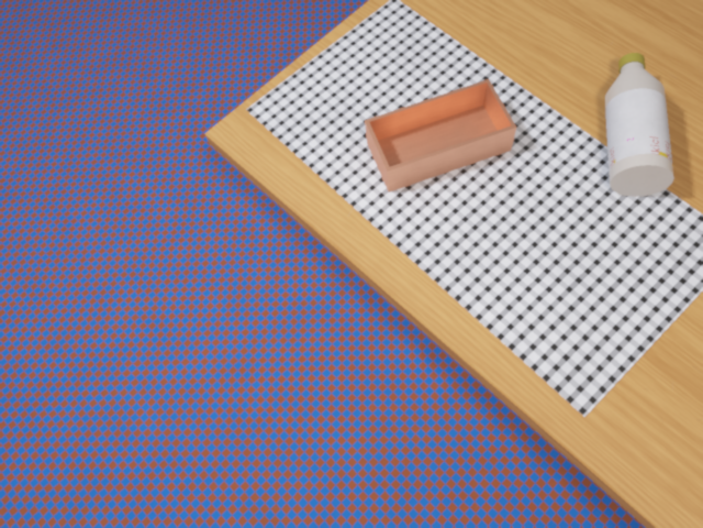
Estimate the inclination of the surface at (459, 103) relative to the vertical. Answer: 0°
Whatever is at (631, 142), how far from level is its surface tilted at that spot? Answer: 33°
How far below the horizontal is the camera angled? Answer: 65°
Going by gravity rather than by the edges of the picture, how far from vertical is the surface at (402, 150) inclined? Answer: 90°
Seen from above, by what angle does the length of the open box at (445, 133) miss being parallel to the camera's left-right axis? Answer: 19°
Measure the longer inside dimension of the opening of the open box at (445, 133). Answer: 15cm
